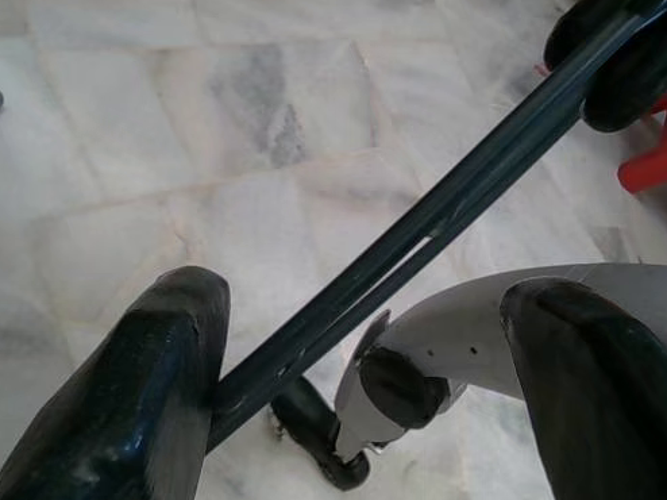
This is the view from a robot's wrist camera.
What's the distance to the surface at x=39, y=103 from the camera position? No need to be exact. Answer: Around 80 cm
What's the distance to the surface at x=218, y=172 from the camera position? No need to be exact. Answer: Around 86 cm
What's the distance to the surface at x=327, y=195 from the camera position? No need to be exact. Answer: Around 92 cm
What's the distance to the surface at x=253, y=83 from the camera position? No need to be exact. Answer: Around 95 cm
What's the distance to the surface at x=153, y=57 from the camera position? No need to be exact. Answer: Around 89 cm
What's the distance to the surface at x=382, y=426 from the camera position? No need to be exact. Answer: Around 53 cm
